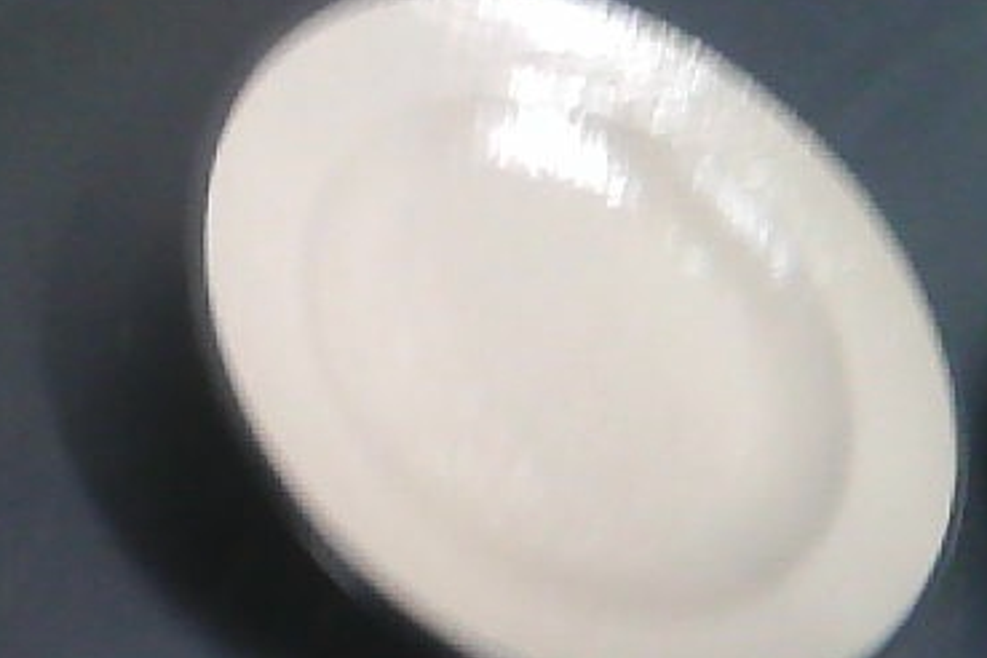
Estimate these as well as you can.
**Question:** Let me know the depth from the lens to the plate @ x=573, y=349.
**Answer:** Estimated at 0.36 m.

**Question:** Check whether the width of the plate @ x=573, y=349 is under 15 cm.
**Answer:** no

